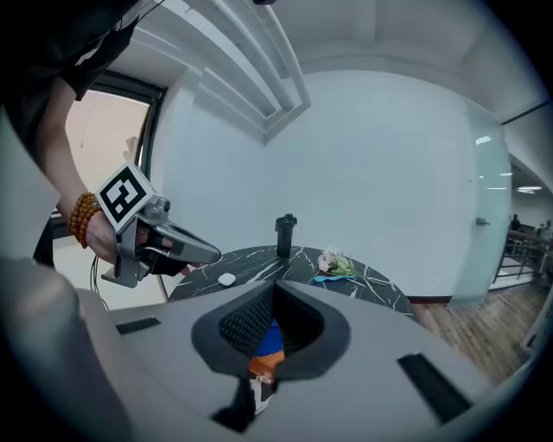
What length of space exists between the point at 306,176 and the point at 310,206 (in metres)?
0.294

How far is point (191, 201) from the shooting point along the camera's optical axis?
0.706m

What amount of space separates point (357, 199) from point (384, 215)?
0.280 m

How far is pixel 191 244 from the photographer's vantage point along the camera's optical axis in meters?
0.150

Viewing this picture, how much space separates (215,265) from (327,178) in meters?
1.107

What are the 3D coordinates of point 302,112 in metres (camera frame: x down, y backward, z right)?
(-1.113, -1.123, 0.274)

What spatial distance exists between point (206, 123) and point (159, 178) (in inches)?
18.75

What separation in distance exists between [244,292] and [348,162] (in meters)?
1.278

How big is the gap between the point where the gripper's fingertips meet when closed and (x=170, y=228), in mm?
160

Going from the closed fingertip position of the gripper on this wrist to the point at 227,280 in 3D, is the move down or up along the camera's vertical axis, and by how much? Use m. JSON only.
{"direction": "down", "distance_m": 0.152}

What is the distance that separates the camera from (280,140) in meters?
1.260

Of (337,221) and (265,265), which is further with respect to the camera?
(337,221)

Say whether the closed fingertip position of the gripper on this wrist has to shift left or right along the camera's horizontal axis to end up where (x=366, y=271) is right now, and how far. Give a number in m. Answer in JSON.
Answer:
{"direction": "right", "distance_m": 0.413}

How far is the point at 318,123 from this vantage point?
3.535ft

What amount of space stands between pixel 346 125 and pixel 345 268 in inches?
48.87

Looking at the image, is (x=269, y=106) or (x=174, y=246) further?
(x=269, y=106)

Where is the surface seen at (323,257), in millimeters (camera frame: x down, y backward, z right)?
(168, -538, 205)

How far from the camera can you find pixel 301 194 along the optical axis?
1.241m

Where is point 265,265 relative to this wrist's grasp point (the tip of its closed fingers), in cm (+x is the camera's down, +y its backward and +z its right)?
(15.0, -44.5, -4.1)

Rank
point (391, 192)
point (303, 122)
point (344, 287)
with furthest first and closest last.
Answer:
1. point (303, 122)
2. point (391, 192)
3. point (344, 287)

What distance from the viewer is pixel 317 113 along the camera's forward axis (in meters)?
1.065

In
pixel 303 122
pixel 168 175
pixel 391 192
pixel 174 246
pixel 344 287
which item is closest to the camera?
pixel 174 246

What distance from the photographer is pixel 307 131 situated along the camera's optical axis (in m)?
1.137

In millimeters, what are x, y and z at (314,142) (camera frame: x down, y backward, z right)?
(-744, -1120, 369)

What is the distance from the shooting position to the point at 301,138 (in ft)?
3.831

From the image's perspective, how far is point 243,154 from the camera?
3.514 feet

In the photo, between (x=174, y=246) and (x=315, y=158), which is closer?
(x=174, y=246)
